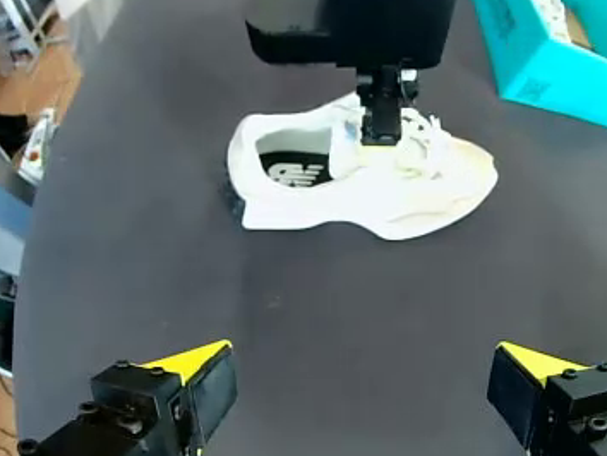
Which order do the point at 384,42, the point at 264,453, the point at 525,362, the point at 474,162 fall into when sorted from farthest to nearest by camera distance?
the point at 474,162 > the point at 264,453 > the point at 384,42 > the point at 525,362

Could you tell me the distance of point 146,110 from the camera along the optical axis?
1.425ft

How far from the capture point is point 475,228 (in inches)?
15.35

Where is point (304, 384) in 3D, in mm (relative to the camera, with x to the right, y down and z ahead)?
(-3, 156, 338)

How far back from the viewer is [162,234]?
1.260 feet

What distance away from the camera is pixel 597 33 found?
18.98 inches

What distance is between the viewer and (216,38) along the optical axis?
475 mm

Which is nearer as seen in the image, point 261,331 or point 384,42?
point 384,42

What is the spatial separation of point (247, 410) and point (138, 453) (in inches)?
12.27

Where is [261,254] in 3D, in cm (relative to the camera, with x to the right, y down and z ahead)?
(-4.5, 2.8, 37.9)

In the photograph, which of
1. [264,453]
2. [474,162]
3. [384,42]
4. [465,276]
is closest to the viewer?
[384,42]

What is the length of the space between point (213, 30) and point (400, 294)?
0.458m

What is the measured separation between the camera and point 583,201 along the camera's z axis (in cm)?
40.4

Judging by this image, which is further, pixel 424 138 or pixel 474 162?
pixel 474 162

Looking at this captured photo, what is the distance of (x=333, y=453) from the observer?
31.5cm

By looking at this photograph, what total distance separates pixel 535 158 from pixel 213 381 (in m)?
0.500

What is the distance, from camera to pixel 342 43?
0.561 ft

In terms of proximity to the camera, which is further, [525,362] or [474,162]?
[474,162]

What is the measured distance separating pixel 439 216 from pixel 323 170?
0.431 ft

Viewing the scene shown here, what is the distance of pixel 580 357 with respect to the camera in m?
0.337

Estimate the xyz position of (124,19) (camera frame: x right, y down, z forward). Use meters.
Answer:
(-0.328, -0.349, 0.496)

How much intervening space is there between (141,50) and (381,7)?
1.530 feet

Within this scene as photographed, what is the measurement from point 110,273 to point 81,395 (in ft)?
0.487
